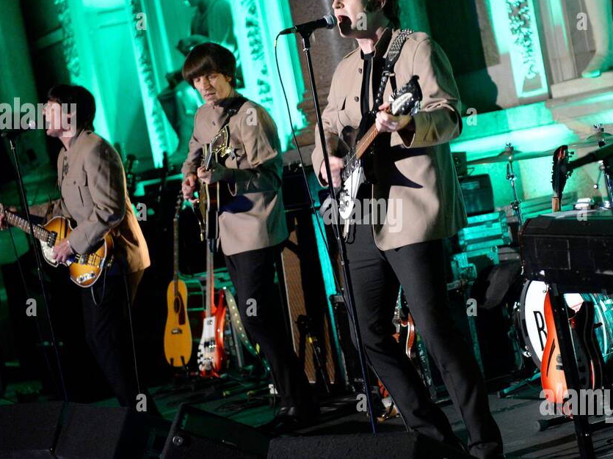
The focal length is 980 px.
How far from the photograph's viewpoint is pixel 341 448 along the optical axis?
9.57ft

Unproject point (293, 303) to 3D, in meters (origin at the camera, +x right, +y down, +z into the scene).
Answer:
(-0.09, 0.50, 6.59)

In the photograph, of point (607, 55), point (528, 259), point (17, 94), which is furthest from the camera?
point (17, 94)

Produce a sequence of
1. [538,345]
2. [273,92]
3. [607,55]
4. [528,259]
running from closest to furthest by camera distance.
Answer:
[528,259] < [538,345] < [607,55] < [273,92]

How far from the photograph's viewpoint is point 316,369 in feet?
21.7

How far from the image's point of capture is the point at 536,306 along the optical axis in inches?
195

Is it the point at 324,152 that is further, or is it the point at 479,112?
the point at 479,112

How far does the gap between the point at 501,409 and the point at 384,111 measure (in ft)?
7.96

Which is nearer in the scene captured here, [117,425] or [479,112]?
[117,425]

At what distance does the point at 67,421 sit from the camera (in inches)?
180

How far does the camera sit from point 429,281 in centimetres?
361

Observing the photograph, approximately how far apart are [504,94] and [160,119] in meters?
4.48

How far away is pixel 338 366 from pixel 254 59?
357 cm

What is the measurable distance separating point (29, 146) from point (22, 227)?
4.76 m

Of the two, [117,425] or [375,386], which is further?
[375,386]

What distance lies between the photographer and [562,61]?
6.69 m

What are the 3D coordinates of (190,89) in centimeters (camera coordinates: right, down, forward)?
(-117, -142, 1004)

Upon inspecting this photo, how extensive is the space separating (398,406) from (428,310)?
454 mm

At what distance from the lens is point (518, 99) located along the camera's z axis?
6.97 meters

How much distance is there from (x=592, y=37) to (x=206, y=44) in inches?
108

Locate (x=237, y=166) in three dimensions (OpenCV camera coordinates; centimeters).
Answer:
(-37, -34, 534)

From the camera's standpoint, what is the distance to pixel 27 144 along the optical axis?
10460 mm

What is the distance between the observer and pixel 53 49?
12089 mm
